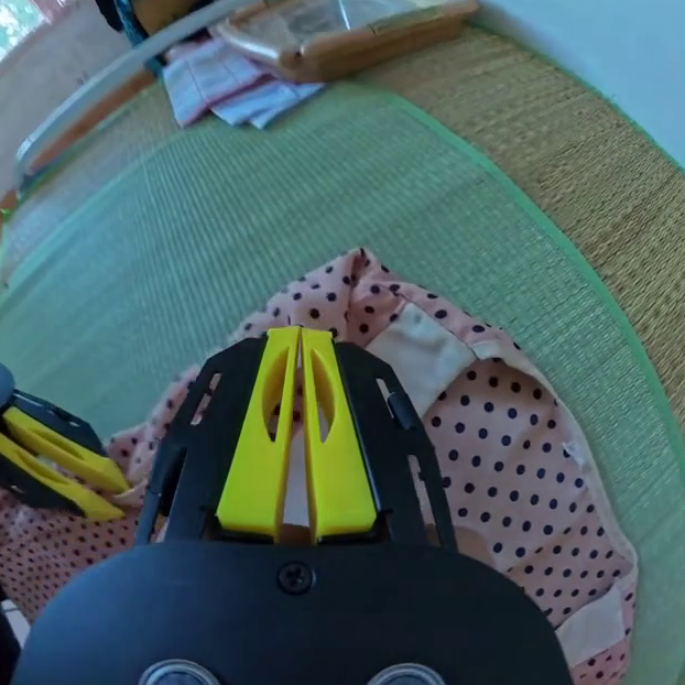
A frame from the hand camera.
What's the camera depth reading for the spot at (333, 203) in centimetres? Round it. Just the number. 39
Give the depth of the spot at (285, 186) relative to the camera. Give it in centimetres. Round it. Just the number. 42
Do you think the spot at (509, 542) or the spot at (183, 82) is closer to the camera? spot at (509, 542)
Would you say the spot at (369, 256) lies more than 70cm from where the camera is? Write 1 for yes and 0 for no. 0
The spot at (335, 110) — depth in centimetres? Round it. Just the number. 45
